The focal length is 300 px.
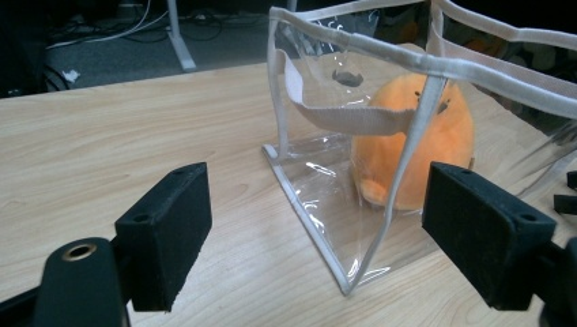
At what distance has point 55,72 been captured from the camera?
1.330m

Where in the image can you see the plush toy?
[426,146]

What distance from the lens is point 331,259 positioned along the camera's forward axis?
291 millimetres

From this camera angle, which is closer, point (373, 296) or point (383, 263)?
point (373, 296)

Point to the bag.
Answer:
(354,177)

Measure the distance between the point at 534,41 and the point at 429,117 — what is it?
0.174m

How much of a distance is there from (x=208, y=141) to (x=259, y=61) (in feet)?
4.701

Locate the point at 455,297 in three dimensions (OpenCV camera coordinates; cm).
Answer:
(16.4, 13.2, 28.9)

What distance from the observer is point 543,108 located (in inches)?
6.42

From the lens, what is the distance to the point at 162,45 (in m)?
1.647

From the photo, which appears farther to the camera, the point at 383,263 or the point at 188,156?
the point at 188,156

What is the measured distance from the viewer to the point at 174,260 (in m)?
0.072

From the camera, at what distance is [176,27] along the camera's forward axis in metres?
1.618

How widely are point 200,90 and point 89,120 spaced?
0.492 feet

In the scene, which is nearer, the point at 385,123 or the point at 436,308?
the point at 385,123

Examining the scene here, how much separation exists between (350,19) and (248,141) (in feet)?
0.709

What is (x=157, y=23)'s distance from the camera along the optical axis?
5.705 ft

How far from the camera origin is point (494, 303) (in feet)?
0.227

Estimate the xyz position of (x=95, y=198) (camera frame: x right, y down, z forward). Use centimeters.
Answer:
(-19.7, 3.5, 30.0)
